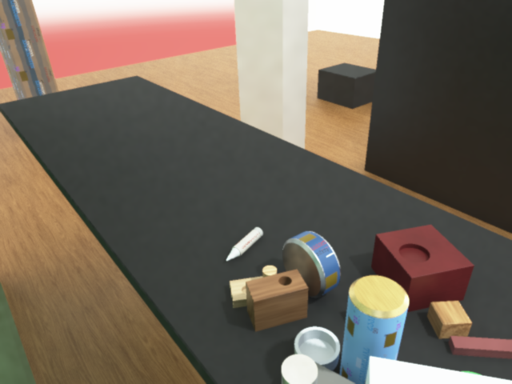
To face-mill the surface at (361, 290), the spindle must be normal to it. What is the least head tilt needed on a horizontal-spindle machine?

Approximately 90°.

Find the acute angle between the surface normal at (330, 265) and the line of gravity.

Approximately 57°.

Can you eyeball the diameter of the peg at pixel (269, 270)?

Approximately 19 millimetres.

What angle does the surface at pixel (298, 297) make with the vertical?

Approximately 0°.

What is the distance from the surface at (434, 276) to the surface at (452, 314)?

Approximately 48 millimetres.

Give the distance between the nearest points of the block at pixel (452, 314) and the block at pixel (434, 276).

Approximately 13 millimetres.

